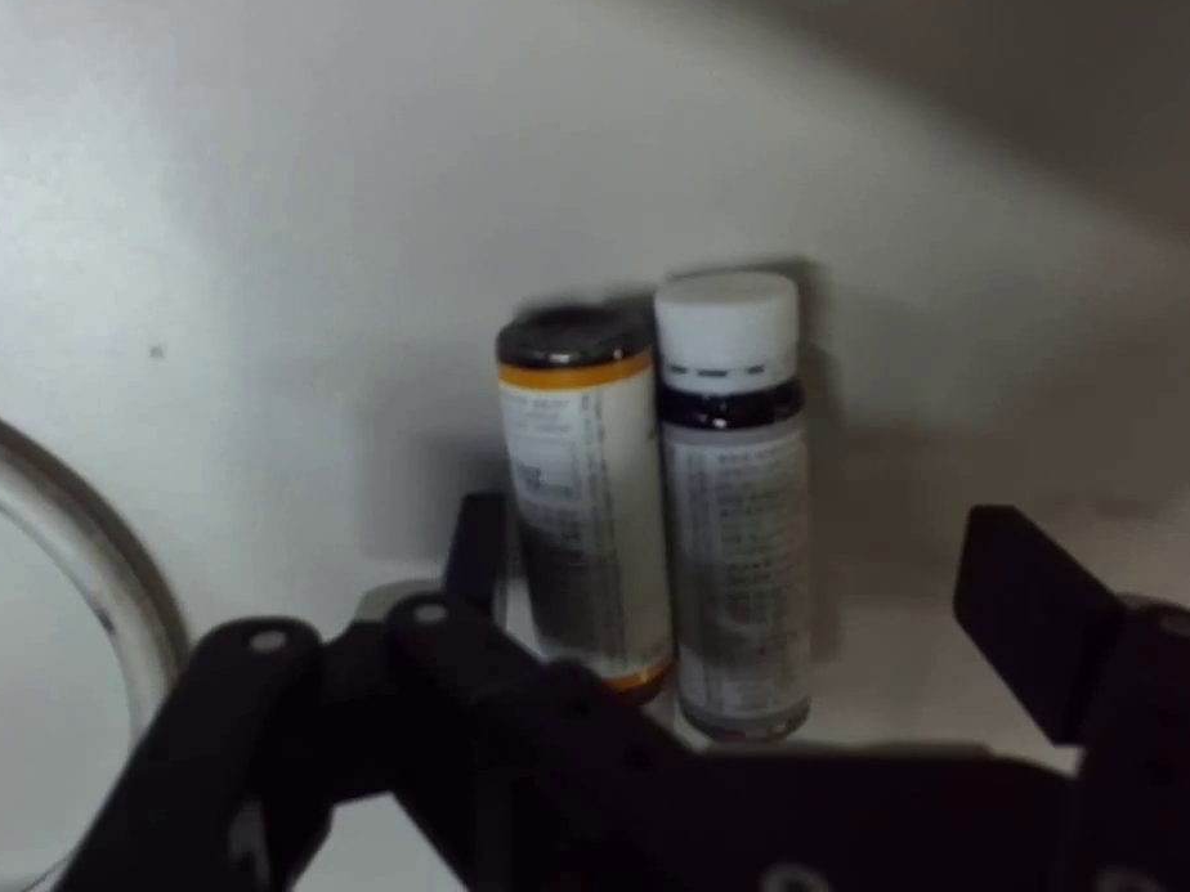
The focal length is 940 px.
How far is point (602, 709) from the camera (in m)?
0.09
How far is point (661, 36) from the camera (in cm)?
14.0
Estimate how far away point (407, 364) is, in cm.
15.4
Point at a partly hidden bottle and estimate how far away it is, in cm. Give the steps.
Pixel: (729, 314)
Edge pixels: (668, 510), (807, 502)
Span in pixels = √((807 − 668)² + (510 − 502)²) = 139 px
Actual span ≈ 2.2 cm
Depth = focal length × actual span / span in pixels = 940 × 2.2 / 139 = 14.9 cm
